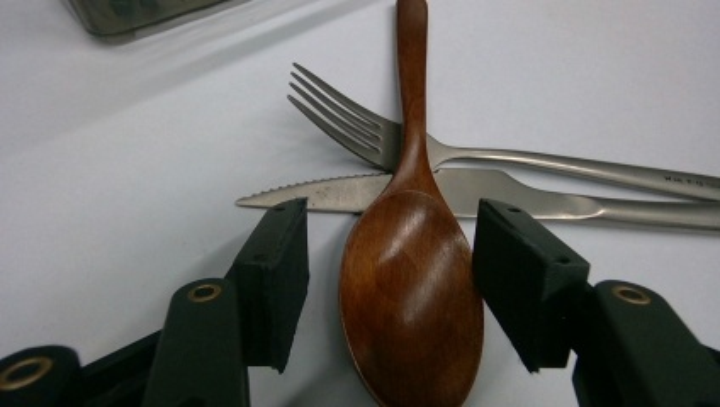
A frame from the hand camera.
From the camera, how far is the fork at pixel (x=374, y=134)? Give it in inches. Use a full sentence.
The estimated depth of the fork at pixel (x=374, y=134) from the camera is 5.5 in.

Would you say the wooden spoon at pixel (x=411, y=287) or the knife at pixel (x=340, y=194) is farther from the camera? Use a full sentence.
Of the wooden spoon at pixel (x=411, y=287) and the knife at pixel (x=340, y=194), the more remote from the camera is the knife.

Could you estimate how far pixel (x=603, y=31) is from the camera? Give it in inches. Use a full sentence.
Pixel (x=603, y=31) lies at roughly 8.3 in from the camera.

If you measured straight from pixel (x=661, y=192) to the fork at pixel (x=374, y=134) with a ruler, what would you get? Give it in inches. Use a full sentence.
The distance separating pixel (x=661, y=192) and the fork at pixel (x=374, y=134) is roughly 4.9 in.

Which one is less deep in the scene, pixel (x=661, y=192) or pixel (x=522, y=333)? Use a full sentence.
Measured from the camera, the closer of pixel (x=661, y=192) and pixel (x=522, y=333) is pixel (x=522, y=333).

